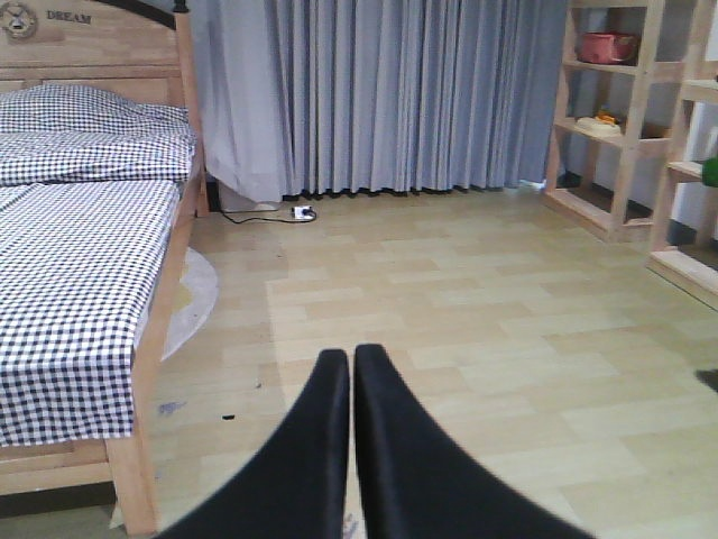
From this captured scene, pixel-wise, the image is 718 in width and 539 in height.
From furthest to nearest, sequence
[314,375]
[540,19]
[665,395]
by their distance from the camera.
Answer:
[540,19] > [665,395] > [314,375]

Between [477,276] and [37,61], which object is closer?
[477,276]

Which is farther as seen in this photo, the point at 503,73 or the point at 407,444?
the point at 503,73

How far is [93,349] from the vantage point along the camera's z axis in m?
1.002

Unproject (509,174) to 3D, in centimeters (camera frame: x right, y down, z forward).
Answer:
(100.9, -43.2, 346.9)

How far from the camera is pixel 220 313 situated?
202.2 cm

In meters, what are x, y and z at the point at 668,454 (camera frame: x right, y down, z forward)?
(0.719, 0.472, 1.262)

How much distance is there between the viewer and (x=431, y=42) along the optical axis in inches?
121.76

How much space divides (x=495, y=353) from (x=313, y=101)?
181.9 cm

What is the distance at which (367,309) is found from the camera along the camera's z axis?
2.066 meters

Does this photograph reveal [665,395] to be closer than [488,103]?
Yes

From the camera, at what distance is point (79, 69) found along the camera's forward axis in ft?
8.555

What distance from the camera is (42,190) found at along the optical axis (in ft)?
5.873

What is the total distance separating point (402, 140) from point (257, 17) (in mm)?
1026

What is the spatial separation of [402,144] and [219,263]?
4.466ft

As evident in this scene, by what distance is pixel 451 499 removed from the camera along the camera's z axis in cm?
6.5

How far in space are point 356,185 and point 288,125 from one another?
0.533m

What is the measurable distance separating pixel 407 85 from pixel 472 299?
1.475 meters

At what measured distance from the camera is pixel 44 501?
4.037 feet

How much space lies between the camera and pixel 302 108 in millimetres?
3077

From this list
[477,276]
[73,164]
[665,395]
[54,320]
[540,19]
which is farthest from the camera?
[540,19]

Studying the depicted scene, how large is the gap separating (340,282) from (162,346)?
1012 millimetres

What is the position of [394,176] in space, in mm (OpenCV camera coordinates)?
(281, -404, 3330)
